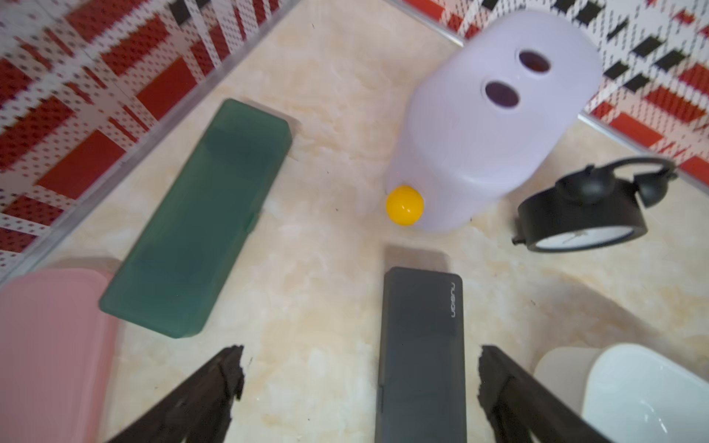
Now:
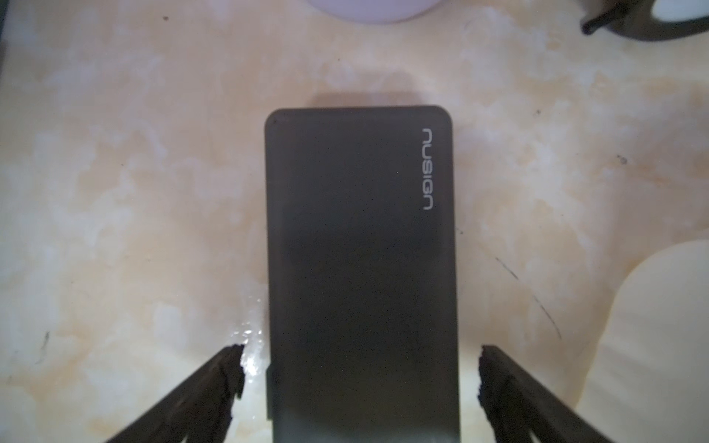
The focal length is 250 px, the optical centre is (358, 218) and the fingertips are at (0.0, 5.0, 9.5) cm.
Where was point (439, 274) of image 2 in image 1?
[457, 347]
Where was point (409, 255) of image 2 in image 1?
[445, 336]
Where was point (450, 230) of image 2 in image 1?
[462, 327]
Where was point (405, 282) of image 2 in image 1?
[443, 349]
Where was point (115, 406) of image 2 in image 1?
[279, 407]
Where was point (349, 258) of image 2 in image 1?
[419, 334]
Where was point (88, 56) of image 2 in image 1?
[299, 220]
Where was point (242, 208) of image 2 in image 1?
[361, 303]
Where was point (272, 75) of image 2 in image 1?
[380, 242]
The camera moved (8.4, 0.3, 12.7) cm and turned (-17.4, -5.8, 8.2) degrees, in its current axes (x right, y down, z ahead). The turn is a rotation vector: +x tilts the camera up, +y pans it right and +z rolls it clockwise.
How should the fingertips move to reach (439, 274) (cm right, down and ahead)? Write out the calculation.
Match in image 1: (457, 347)
Lens distortion: small
Corrected for the turn = (457, 347) rotated by (17.4, 5.8, -8.2) degrees = (488, 250)
Disparity in x = 488 - 439 = 49 px
Pixels from centre = 488 - 358 = 130 px
Depth = (focal length * move right - pixels from centre * move ahead) / disparity = (250 * 8.4 - 130 * 12.7) / 49 = (2100 - 1651) / 49 = 449 / 49 = 9.2 cm
Right of the camera ~ 3.0 cm
Down from the camera ~ 1.9 cm
Offset = (right, down, depth) - fingertips = (3.0, 1.9, 9.2) - (0.0, 5.0, 9.5) = (3.0, -3.1, -0.3) cm
Is that point where the fingertips would close? no
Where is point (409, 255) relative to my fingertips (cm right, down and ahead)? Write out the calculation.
Match in image 1: (445, 336)
Lens distortion: small
Corrected for the turn = (445, 336) rotated by (17.4, 5.8, -8.2) degrees = (476, 241)
Disparity in x = 476 - 409 = 67 px
Pixels from centre = 476 - 358 = 118 px
Depth = (focal length * move right - pixels from centre * move ahead) / disparity = (250 * 8.4 - 118 * 12.7) / 67 = (2100 - 1498.6) / 67 = 601.4 / 67 = 9.0 cm
Right of the camera = (x - centre x) * depth / focal length = (409 - 358) * 9.0 / 250 = 1.8 cm
Down from the camera = (y - centre y) * depth / focal length = (255 - 218) * 9.0 / 250 = 1.3 cm
Offset = (right, down, depth) - fingertips = (1.8, 1.3, 9.0) - (0.0, 5.0, 9.5) = (1.8, -3.7, -0.5) cm
Is that point where the fingertips would close? no
